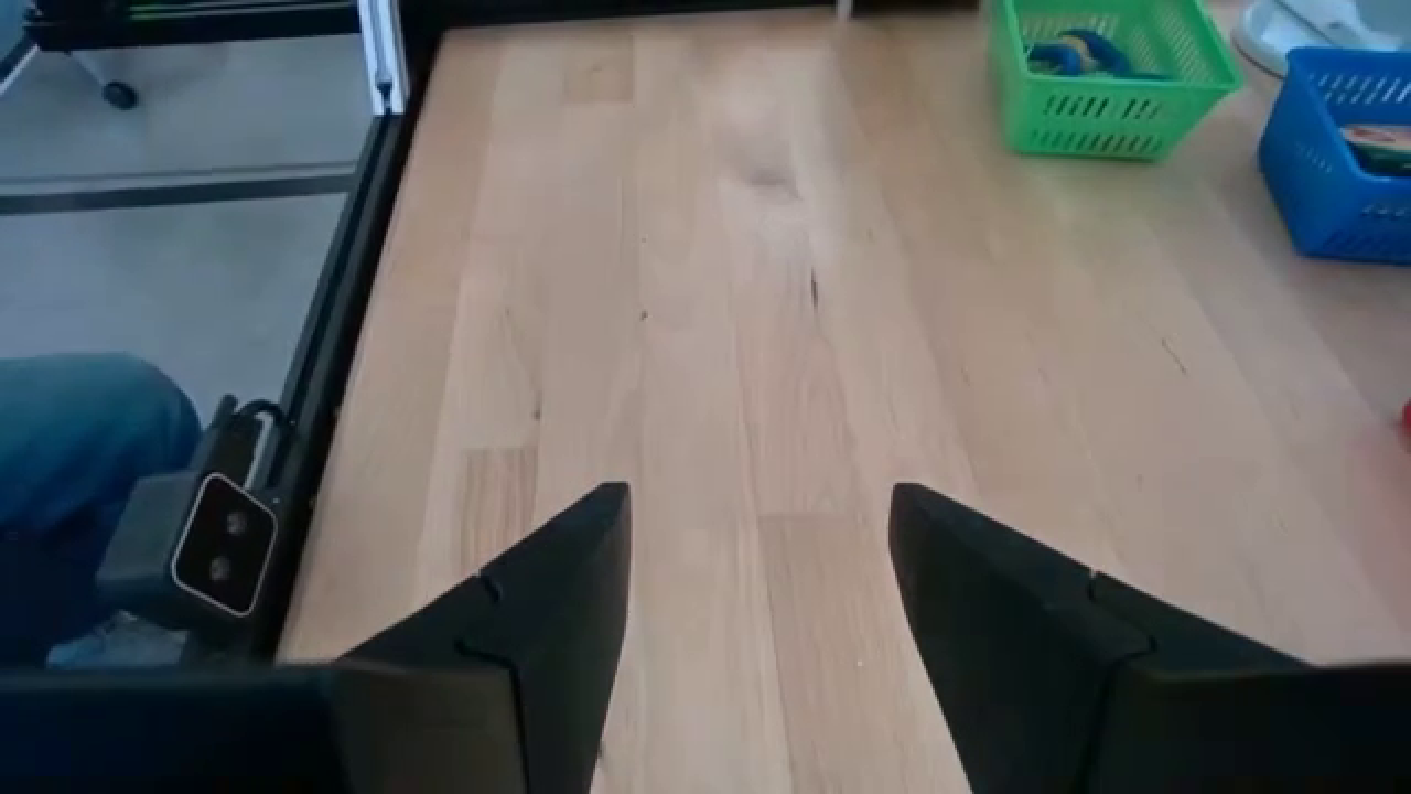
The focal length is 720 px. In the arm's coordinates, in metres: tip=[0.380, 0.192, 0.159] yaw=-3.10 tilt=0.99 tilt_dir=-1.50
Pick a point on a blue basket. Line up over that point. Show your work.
Blue basket: pixel (1345, 206)
Going straight down, the gripper lands at: (760, 738)
Gap right in the image ≈ 0.293 m
Gap up in the image ≈ 0.224 m
Image right, in the arm's axes = (cos(yaw), sin(yaw)) = (cos(-3.10), sin(-3.10)) = (-0.999, -0.042)
Image up, in the arm's axes = (-sin(yaw), cos(yaw)) = (0.042, -0.999)
Move = gap right · image right + gap up · image up = 0.293 · (-0.999, -0.042) + 0.224 · (0.042, -0.999) = (-0.283, -0.236) m
New position = tip + move = (0.380, 0.192) + (-0.283, -0.236) = (0.097, -0.044) m
Distance to move = √((-0.283)² + (-0.236)²) = 0.368 m
Lined up to begin with (within 0.02 m)? 0.368 ≥ 0.02, so no
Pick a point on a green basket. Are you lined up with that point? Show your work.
Green basket: pixel (1081, 117)
Going straight down, the gripper lands at: (760, 738)
Gap right in the image ≈ 0.195 m
Gap up in the image ≈ 0.310 m
Image right, in the arm's axes = (cos(yaw), sin(yaw)) = (cos(-3.10), sin(-3.10)) = (-0.999, -0.042)
Image up, in the arm's axes = (-sin(yaw), cos(yaw)) = (0.042, -0.999)
Move = gap right · image right + gap up · image up = 0.195 · (-0.999, -0.042) + 0.310 · (0.042, -0.999) = (-0.182, -0.318) m
New position = tip + move = (0.380, 0.192) + (-0.182, -0.318) = (0.198, -0.126) m
Distance to move = √((-0.182)² + (-0.318)²) = 0.366 m
Lined up (within 0.02 m)? 0.366 ≥ 0.02, so no
